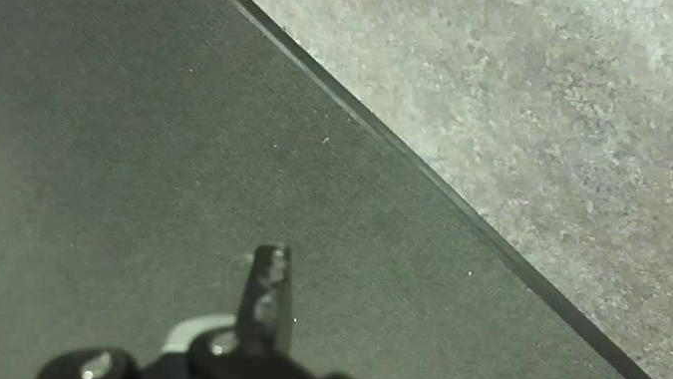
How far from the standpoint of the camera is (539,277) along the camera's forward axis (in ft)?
5.018

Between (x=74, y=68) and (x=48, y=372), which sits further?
(x=74, y=68)

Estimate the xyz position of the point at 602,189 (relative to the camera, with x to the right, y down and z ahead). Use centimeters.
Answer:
(51.9, 0.1, 142.3)

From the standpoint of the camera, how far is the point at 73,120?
1.873 m

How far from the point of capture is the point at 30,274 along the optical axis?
2.092 m

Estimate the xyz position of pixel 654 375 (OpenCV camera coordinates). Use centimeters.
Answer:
(65.4, 38.2, 150.8)

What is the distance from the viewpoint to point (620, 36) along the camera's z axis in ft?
4.293

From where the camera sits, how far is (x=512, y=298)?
1.565 metres

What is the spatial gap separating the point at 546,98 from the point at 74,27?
1137 millimetres

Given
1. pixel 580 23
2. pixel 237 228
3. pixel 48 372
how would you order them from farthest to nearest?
pixel 237 228 > pixel 580 23 > pixel 48 372

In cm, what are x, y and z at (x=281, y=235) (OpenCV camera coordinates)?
(-12.9, 10.9, 172.2)

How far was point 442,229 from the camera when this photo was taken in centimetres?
157.6

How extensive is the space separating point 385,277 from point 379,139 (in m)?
0.319

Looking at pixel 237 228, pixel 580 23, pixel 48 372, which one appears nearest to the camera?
pixel 48 372

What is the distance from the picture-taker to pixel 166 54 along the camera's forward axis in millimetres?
1706

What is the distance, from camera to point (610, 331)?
4.984 ft

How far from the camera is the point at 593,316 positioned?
1521 millimetres

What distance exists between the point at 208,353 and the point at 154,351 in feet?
6.405

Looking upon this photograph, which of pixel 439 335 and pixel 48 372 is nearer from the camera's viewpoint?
pixel 48 372

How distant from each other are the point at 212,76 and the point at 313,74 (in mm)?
254

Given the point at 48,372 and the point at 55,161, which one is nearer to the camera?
the point at 48,372

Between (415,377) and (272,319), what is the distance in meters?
1.624

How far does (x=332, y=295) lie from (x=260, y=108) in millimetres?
465
